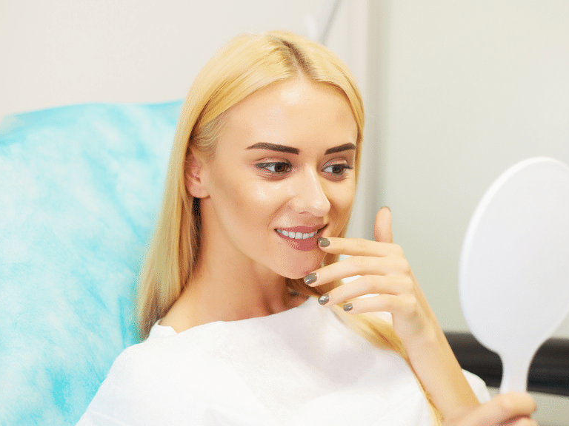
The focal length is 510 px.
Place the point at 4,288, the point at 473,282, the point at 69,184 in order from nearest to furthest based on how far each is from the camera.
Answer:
the point at 473,282 → the point at 4,288 → the point at 69,184

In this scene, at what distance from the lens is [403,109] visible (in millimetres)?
1581

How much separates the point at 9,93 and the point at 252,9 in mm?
526

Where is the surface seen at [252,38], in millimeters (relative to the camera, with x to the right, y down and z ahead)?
(-46, -252, 740)

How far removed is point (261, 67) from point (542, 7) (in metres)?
1.15

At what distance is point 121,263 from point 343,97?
45 cm

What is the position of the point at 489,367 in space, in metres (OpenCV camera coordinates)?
(0.38, 0.29, 0.93)

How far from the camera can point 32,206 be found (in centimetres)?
76

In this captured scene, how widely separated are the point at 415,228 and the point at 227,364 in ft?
3.45

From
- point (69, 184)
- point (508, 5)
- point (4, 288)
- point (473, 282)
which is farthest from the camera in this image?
point (508, 5)

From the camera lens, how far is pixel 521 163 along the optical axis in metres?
0.57

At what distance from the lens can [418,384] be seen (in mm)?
779

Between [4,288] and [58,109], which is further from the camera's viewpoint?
[58,109]

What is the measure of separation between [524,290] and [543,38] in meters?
1.10

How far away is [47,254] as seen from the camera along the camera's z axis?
0.75 m

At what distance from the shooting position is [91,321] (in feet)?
2.49

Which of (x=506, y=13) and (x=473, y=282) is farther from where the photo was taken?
(x=506, y=13)

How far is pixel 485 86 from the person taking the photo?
4.89ft

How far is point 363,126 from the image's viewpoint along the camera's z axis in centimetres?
77

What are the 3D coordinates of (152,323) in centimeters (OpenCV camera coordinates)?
(-21, 17, 82)

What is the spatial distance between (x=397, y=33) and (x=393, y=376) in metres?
1.14

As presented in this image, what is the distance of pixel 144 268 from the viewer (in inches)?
32.9
